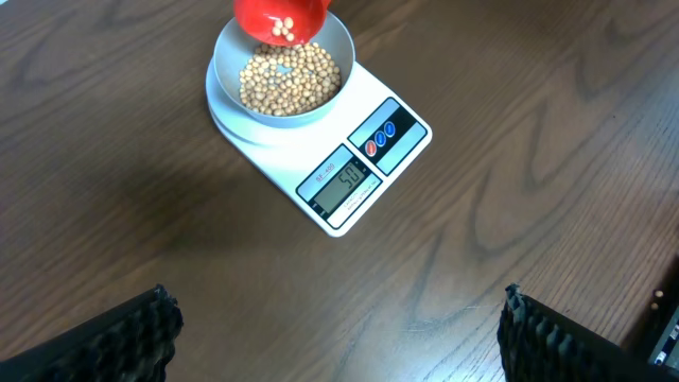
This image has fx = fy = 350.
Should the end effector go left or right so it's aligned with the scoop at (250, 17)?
Going by the photo, left.
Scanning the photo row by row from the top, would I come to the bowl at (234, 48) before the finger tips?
Yes.
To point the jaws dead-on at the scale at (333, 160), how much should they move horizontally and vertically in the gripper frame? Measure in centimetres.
Aligning the claw with the scale at (333, 160) in the gripper frame takes 0.8 centimetres left and 5.0 centimetres down.
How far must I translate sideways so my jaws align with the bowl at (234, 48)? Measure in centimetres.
From here, 9.8 centimetres left.
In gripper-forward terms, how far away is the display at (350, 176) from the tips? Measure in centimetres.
Around 23.8 centimetres forward.
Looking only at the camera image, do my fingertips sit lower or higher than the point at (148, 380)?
In the camera image, the fingertips appear higher than the point at (148, 380).
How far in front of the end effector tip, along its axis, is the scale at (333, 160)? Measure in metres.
0.245 metres forward.
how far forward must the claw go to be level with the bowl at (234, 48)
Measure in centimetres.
About 26.9 centimetres.
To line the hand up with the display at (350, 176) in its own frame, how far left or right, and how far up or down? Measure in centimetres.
It's 0.9 centimetres right and 6.3 centimetres down in the gripper's frame.
